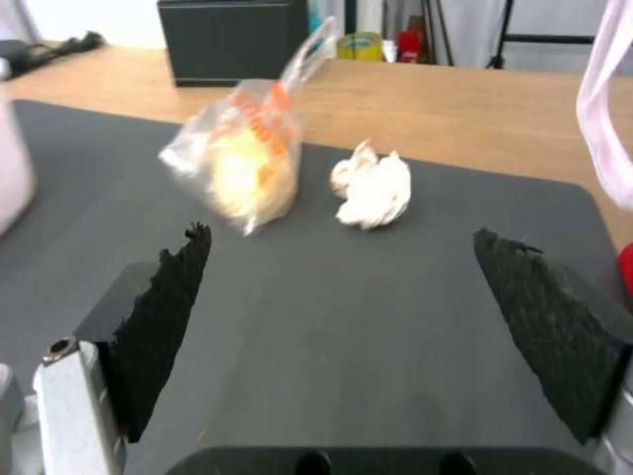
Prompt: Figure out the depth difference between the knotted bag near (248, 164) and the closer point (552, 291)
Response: approx. 17.8 cm

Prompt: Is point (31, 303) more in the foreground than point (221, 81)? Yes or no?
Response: yes

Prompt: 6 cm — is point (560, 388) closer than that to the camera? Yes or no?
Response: no

